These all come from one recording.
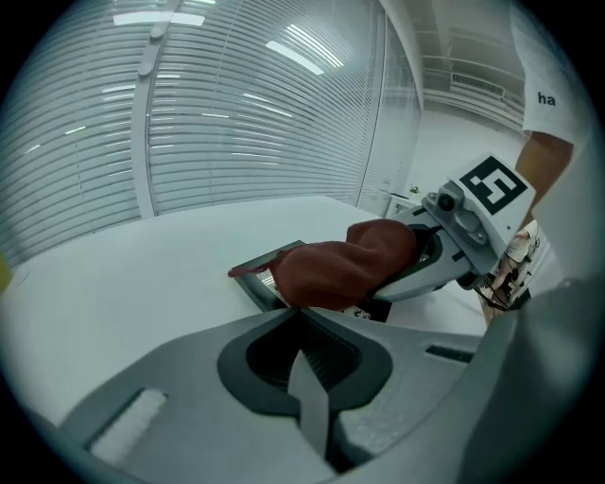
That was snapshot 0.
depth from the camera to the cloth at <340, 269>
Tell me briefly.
11.7 cm from the camera.
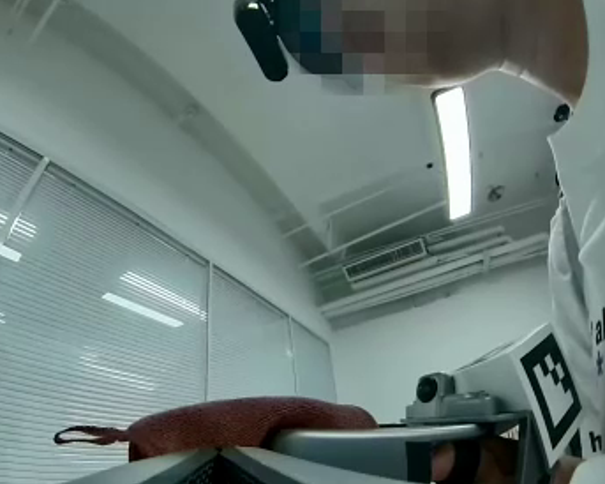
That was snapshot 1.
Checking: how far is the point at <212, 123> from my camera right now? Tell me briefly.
213.4 cm.
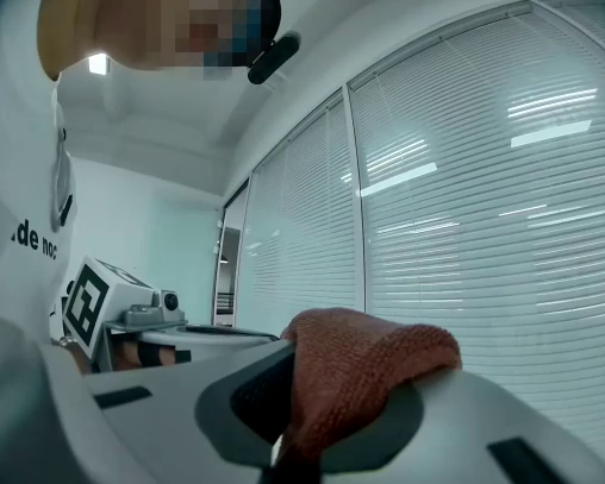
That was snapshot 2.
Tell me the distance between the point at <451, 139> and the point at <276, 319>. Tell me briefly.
Best guess: 102.4 cm.
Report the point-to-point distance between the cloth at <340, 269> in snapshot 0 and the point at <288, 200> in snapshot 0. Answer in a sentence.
It's about 42.4 cm.
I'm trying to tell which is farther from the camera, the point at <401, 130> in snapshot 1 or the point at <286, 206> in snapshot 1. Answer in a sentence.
The point at <286, 206> in snapshot 1 sits farther back.
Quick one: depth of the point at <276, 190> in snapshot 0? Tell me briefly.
Close to 50.9 cm.
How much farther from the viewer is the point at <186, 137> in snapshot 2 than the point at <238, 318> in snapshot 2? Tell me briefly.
77.2 cm farther.
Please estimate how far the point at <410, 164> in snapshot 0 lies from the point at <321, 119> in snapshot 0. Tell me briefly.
About 239.9 cm, straight-line.
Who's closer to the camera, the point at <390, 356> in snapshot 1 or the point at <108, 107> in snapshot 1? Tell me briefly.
The point at <108, 107> in snapshot 1.
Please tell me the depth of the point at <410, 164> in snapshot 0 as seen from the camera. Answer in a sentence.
I'd estimate 192.2 cm.
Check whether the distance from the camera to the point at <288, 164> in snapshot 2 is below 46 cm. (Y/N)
N.
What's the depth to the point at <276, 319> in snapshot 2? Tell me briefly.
Roughly 87.9 cm.
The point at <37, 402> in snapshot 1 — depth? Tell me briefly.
Maybe 43.8 cm.
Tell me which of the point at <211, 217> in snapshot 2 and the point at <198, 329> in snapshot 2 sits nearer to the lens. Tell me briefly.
Looks like the point at <198, 329> in snapshot 2.
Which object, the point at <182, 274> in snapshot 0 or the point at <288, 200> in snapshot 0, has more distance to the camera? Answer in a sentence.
The farther one is the point at <288, 200> in snapshot 0.
